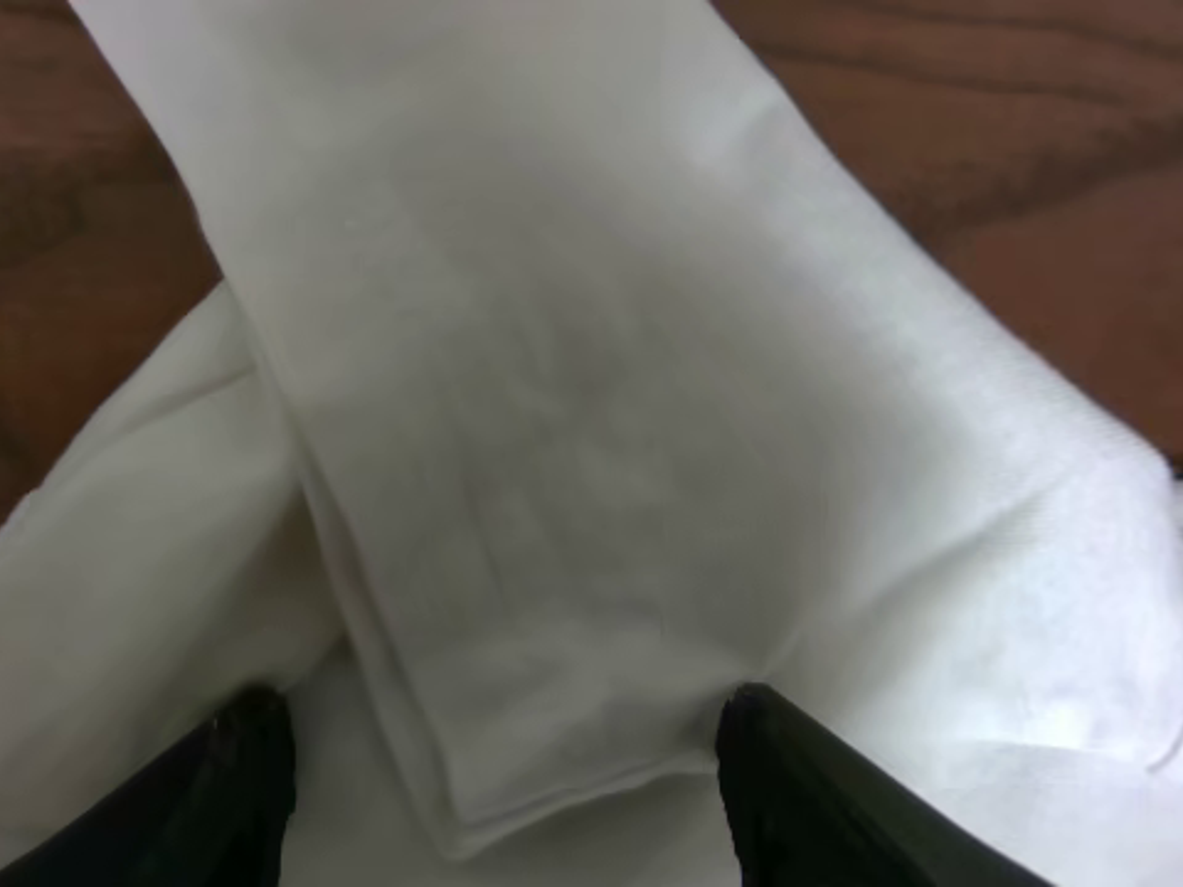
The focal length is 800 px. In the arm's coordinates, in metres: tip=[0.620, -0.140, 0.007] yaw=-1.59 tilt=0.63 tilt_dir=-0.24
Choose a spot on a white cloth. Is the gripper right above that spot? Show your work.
White cloth: at (691, 464)
Spot straight below the gripper: (503, 727)
Offset right in the image ~ 0.024 m
Offset up in the image ~ 0.031 m
Image right, in the arm's axes = (cos(yaw), sin(yaw)) = (cos(-1.59), sin(-1.59)) = (-0.019, -1.000)
Image up, in the arm's axes = (-sin(yaw), cos(yaw)) = (1.000, -0.019)
Move = offset right * image right + offset up * image up = 0.024 * (-0.019, -1.000) + 0.031 * (1.000, -0.019) = (0.031, -0.025) m
New position = tip + move = (0.620, -0.140) + (0.031, -0.025) = (0.651, -0.165) m
Length of the move = sqrt(0.031**2 + (-0.025)**2) = 0.040 m
Lined up (within 0.02 m)? 0.040 >= 0.02, so no
